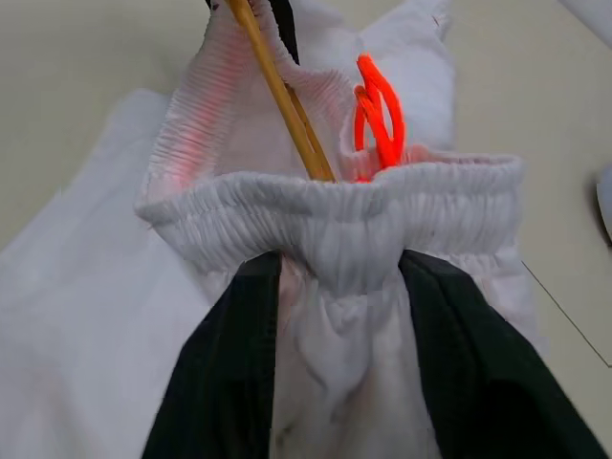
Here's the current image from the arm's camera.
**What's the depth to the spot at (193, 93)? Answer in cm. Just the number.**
13.4

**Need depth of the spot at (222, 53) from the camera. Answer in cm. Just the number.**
12.8

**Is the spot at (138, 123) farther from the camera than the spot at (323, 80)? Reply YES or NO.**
YES

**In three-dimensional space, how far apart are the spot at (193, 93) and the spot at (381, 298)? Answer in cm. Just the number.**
9.9

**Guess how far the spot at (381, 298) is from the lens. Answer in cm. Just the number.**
8.5

